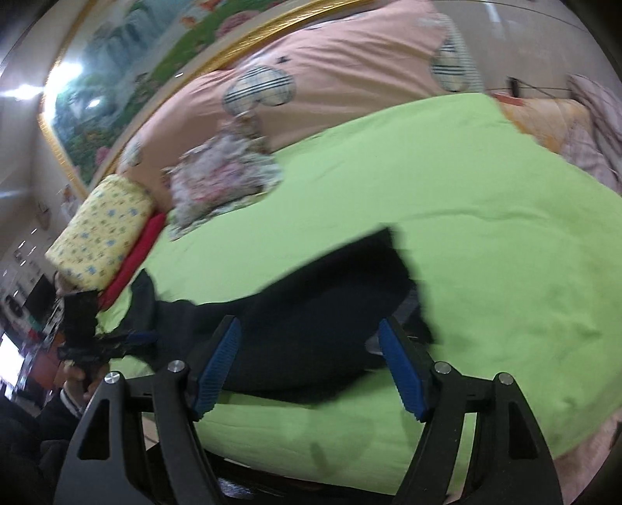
[request] Where in the image do you see a red cushion, and how far from the camera (in m)? If something is missing from the image, reply can't see it.
[reply] column 132, row 260, 0.728 m
[request] Point to the green sheet, then give the depth in m. If something is missing from the image, reply can't see it.
[reply] column 486, row 233, 0.211 m
[request] At which pixel can you see a floral pillow, and how far away, in m? If something is missing from the image, reply can't see it.
[reply] column 221, row 178, 0.627 m
[request] What is the true 3D distance from the surface at column 254, row 370 to the surface at column 264, row 448 (m)? Digits only.
[reply] 0.081
[request] Tell me how far it is between the surface at column 481, row 300 and the surface at column 198, row 79. Give it in m. Digits only.
[reply] 0.974
